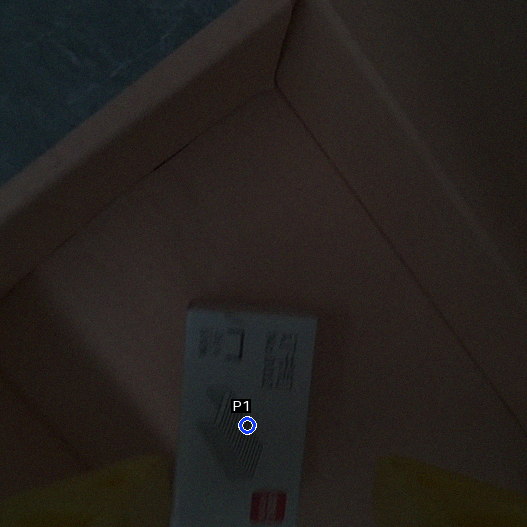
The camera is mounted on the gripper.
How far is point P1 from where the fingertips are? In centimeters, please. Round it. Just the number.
2
